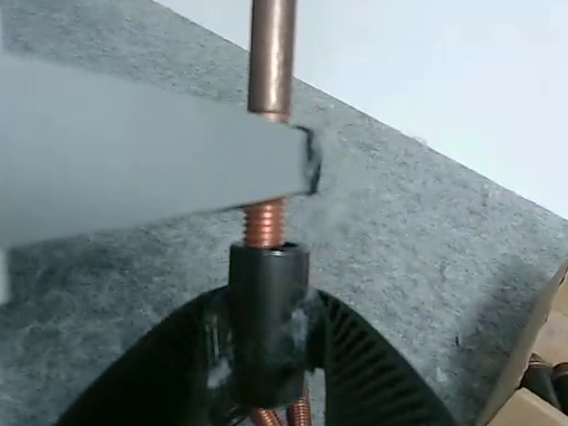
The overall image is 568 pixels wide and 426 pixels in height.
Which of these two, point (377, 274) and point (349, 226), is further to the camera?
point (349, 226)

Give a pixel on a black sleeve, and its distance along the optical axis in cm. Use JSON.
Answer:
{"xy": [267, 299], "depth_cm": 11.4}

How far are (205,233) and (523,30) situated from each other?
0.30 metres

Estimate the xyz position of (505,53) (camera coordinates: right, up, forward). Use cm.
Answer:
(18.4, 13.3, 41.4)

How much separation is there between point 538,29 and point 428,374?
0.29m

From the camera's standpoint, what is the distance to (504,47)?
0.41 meters

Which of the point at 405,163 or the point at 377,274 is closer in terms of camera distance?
the point at 377,274

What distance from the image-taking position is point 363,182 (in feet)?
1.33

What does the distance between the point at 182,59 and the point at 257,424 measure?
39.6 cm

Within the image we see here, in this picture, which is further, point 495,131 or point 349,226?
point 495,131

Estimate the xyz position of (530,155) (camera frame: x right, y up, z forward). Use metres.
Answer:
(0.212, 0.049, 0.430)

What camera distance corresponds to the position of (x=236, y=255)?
0.385 feet

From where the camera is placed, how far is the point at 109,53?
487 mm

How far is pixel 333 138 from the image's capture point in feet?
1.48

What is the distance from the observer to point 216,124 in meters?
0.09

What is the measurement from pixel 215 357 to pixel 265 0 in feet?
0.26

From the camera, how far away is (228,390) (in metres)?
0.12

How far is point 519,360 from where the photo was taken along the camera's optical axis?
0.799ft
